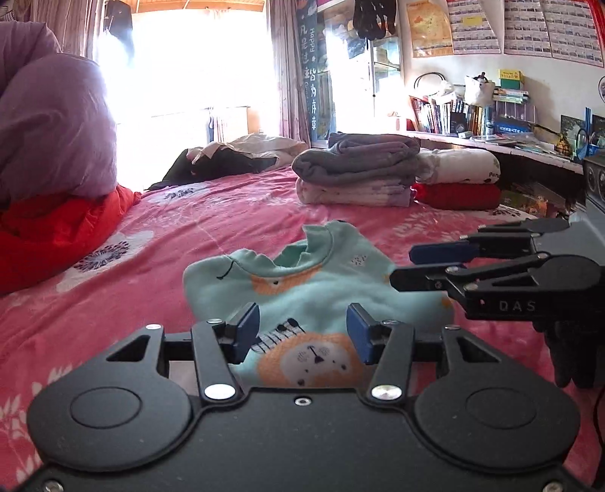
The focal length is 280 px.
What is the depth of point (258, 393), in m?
0.061
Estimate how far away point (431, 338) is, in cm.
9.1
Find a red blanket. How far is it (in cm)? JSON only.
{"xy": [80, 224], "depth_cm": 42.5}
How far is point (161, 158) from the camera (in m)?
2.932
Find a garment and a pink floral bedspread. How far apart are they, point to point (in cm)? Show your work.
Garment: at (377, 192), depth ≈ 55.1 cm
Pink floral bedspread: at (127, 286), depth ≈ 31.5 cm
Difference in the image plane ≈ 41.2 cm
Depth difference = 55.1 − 31.5 = 23.6 cm
Distance = √(difference in the image plane² + depth difference²) = √(41.2² + 23.6²) = 47.5 cm
